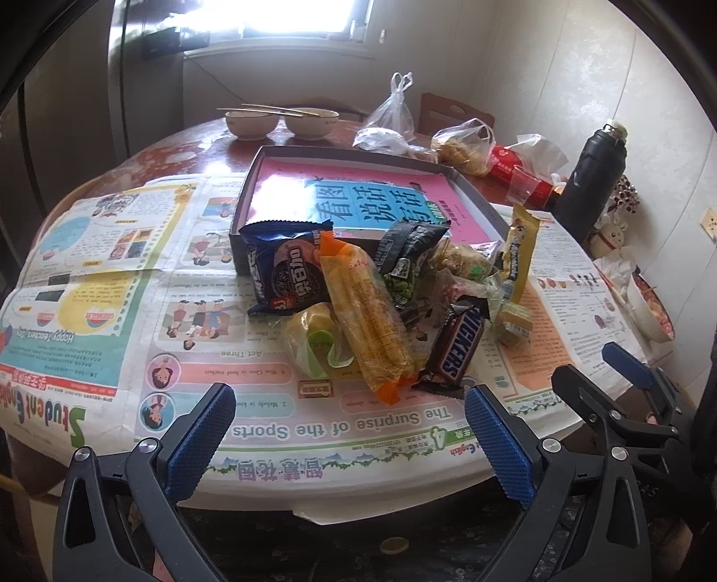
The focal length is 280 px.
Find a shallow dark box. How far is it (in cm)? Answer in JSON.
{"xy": [475, 197], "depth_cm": 35.3}
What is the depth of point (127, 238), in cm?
22.0
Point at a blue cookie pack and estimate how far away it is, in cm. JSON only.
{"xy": [287, 273], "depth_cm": 17.7}
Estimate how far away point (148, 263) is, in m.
0.206
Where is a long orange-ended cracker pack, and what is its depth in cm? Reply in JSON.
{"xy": [365, 314], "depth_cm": 15.7}
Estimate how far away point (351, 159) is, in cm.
37.0
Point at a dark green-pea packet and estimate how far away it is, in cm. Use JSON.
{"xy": [406, 260], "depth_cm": 18.5}
